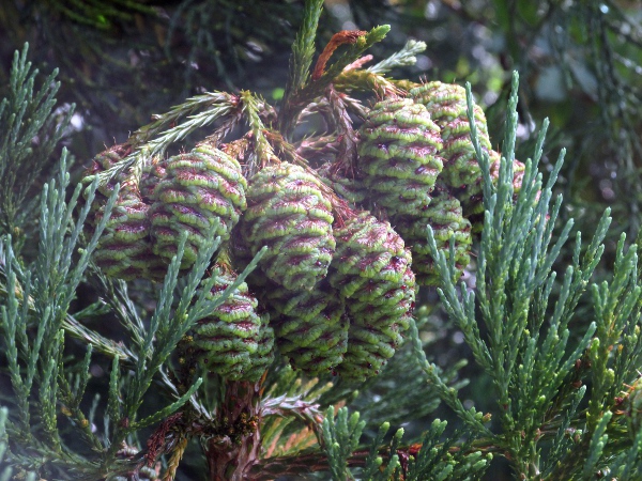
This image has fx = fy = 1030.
Can you tell me whether the cluster of cones or the immature seed cone seen at (371, 291) is the bigger object?
=> the cluster of cones
For this image, determine the depth of the cluster of cones. (Unit: centimetres)
=> 33.8 cm
What's the actual width across the immature seed cone seen at (371, 291) (centimetres)?
=> 2.7 cm
So how far away from us is the reddish brown stem seen at (333, 47) in this picture (centimetres)?
=> 37.7 cm
